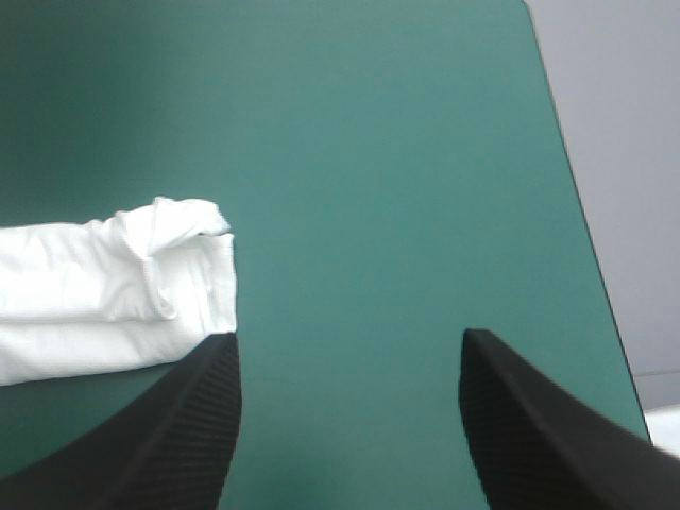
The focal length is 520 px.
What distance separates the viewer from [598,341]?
44.6 cm

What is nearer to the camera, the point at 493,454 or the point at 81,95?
the point at 493,454

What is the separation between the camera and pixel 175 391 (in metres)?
0.091

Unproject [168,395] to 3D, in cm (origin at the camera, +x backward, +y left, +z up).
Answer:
(-9.0, 2.9, -2.8)

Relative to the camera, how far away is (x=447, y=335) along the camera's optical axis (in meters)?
0.437

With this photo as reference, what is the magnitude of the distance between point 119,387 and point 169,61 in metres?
0.308

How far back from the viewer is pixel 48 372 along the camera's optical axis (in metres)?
0.392

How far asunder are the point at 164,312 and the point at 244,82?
0.236 metres

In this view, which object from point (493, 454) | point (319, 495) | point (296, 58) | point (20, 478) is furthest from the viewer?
point (296, 58)

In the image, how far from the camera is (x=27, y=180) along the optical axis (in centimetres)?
45.7

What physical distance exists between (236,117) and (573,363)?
368mm

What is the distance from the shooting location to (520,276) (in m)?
0.462

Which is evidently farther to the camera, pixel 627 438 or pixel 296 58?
pixel 296 58

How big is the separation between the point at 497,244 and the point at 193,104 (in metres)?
0.312

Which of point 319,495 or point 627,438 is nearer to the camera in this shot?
point 627,438

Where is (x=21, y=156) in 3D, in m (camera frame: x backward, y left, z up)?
(-0.465, 0.278, 0.065)

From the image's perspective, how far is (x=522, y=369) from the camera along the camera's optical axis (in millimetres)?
98

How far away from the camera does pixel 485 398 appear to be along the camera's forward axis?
10.3cm

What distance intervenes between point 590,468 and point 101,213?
45.2 centimetres

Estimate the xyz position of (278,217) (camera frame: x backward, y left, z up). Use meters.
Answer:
(-0.464, 0.053, 0.012)

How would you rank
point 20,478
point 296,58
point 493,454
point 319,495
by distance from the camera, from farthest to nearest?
point 296,58 > point 319,495 > point 493,454 > point 20,478

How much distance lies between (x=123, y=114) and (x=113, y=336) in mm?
209

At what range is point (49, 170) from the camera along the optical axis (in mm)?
462
